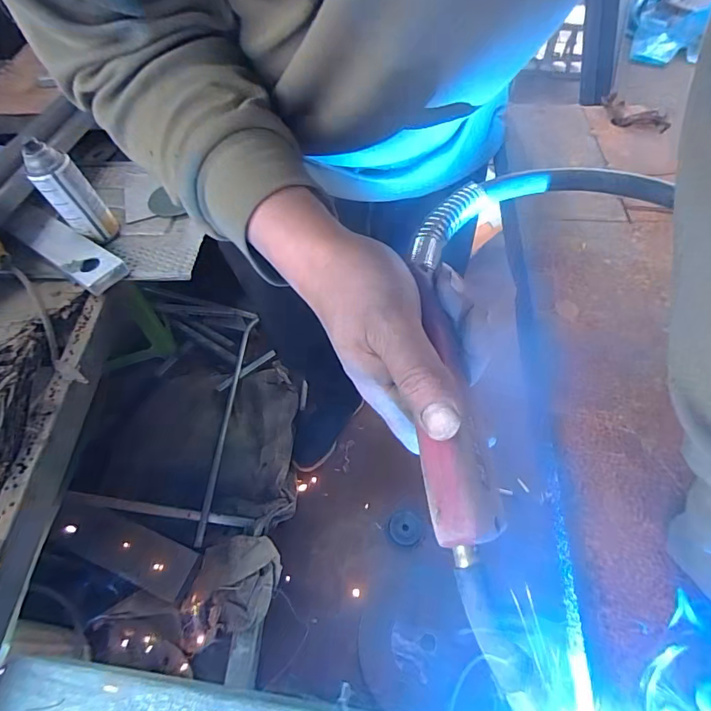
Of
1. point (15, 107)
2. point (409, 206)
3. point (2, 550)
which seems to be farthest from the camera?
point (15, 107)

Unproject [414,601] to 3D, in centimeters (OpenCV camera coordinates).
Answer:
(12.6, 53.0, 94.8)

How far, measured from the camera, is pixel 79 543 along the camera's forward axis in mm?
860

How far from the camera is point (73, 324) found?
0.604 m

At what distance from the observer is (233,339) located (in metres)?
1.281

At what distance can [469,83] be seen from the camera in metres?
0.296

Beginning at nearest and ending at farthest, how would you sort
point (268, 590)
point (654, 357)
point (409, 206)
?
1. point (654, 357)
2. point (409, 206)
3. point (268, 590)

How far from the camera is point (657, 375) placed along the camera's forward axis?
0.998 feet

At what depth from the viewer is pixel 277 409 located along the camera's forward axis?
1156 mm

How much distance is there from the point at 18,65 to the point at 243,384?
3.153ft

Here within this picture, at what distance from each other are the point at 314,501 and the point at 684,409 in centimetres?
95.5

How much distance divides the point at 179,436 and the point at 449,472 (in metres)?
1.023

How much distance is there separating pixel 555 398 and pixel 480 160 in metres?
0.340

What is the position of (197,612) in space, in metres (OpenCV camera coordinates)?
(-0.341, 0.553, 0.947)

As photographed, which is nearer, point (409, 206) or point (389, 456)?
point (409, 206)

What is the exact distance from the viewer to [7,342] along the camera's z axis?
21.11 inches

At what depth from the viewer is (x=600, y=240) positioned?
1.270 ft

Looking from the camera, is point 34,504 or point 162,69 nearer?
point 162,69

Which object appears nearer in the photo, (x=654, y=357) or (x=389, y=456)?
(x=654, y=357)

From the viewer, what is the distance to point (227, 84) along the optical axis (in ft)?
0.947

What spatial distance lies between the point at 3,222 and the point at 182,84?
56.1 cm

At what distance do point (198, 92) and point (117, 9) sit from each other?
56 mm

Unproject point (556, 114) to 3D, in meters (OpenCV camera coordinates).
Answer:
(0.237, -0.284, 0.519)
